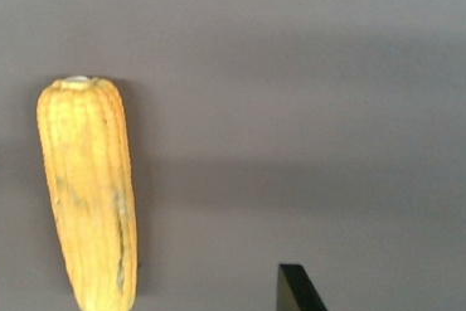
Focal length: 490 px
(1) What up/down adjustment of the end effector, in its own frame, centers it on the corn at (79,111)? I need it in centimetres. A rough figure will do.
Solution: 4 cm up.
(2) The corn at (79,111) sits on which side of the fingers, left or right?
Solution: left
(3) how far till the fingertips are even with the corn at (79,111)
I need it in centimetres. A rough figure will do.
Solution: 10 cm forward.
